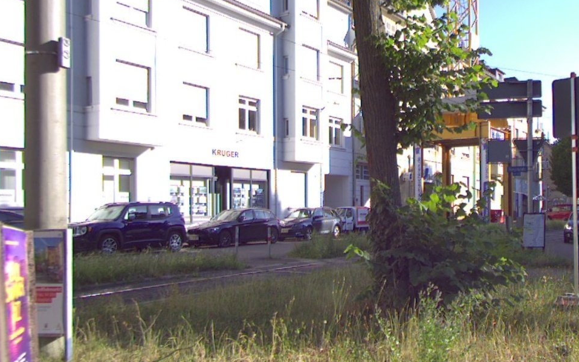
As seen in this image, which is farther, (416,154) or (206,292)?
(416,154)

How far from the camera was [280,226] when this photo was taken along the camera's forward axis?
86.6 feet

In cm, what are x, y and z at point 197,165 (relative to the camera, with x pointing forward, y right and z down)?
(2744, -403, -65)

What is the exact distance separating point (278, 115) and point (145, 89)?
30.0 feet

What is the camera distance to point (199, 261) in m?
13.7

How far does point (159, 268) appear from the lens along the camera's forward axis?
12.8 m

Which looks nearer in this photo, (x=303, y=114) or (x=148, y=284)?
(x=148, y=284)

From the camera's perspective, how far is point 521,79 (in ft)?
52.0

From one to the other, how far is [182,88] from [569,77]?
21241mm

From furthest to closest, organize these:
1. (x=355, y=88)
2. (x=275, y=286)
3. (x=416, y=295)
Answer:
(x=275, y=286), (x=355, y=88), (x=416, y=295)

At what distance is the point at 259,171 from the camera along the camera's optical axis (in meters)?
30.8

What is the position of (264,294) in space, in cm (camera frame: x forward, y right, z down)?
(895, -36, 163)

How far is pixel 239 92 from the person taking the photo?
2962 centimetres

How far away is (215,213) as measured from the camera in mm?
23962

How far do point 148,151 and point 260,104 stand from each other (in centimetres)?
758

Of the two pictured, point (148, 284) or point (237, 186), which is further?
point (237, 186)

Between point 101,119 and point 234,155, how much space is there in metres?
7.92

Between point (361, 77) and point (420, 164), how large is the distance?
3202cm

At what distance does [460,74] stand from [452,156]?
36.8 meters

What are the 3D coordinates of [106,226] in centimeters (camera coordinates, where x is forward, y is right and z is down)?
(1828, -532, 131)

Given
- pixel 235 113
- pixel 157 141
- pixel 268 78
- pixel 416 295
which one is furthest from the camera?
pixel 268 78

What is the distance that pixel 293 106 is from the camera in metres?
31.7

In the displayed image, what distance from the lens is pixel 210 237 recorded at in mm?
22001
